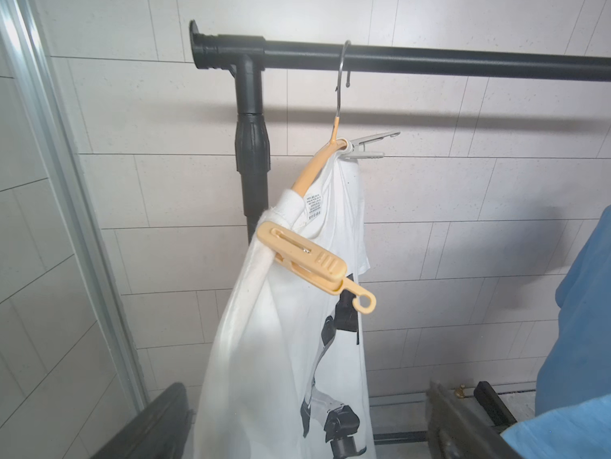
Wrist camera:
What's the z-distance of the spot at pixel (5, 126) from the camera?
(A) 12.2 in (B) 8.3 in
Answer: (A) 12.2 in
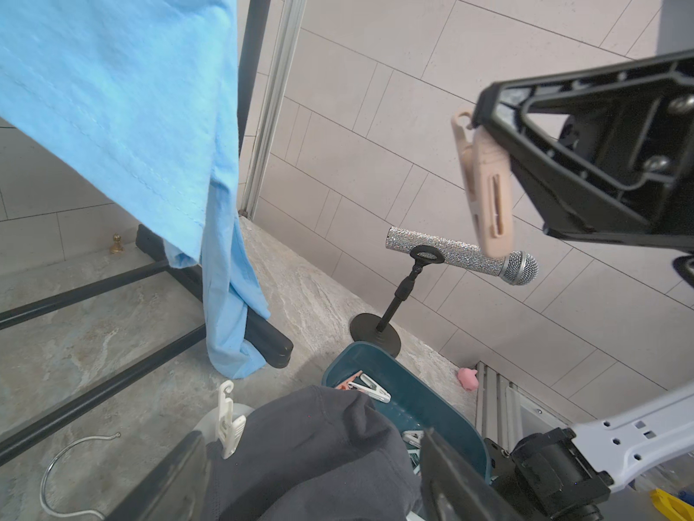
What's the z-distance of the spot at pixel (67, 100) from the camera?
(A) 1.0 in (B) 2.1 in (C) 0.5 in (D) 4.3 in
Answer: (D) 4.3 in
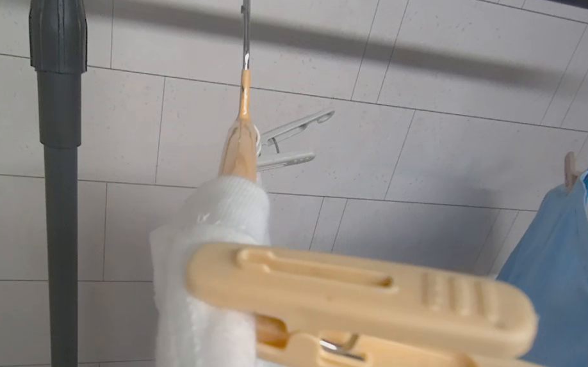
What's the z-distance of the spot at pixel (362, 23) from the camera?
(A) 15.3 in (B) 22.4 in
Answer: (B) 22.4 in
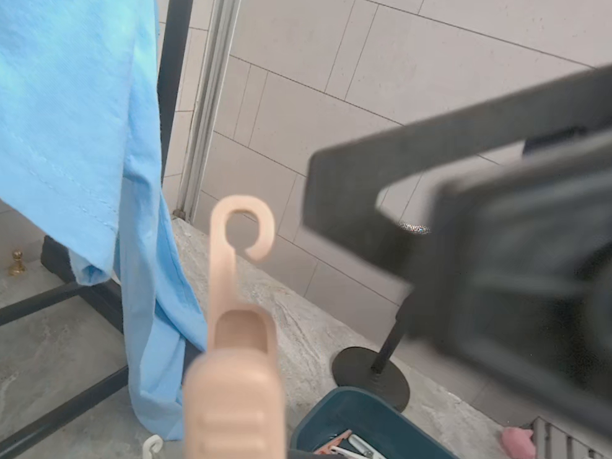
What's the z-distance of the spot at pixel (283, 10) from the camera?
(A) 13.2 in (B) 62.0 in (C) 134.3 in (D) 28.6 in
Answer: (D) 28.6 in
